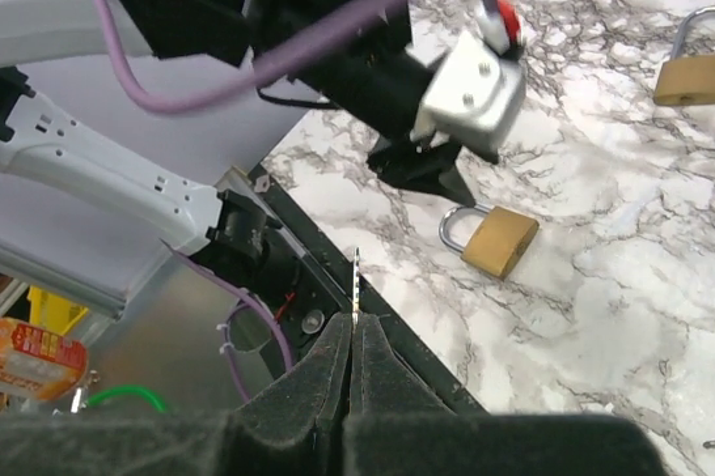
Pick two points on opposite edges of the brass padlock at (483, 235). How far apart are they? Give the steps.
True size ≈ 6.4 cm
Endpoints: (470, 263), (498, 207)
Size in pixels = sqrt((498 - 470)^2 + (263 - 207)^2) = 63 px
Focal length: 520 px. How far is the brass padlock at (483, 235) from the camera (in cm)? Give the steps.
Distance from the camera = focal length * true size / size in pixels = 520 * 6.4 / 63 = 52.8 cm
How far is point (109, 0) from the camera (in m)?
0.283
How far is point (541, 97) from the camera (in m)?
0.573
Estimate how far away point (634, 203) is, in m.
0.460
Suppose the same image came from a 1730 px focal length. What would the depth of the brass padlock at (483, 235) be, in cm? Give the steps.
Distance from the camera = focal length * true size / size in pixels = 1730 * 6.4 / 63 = 175.7 cm
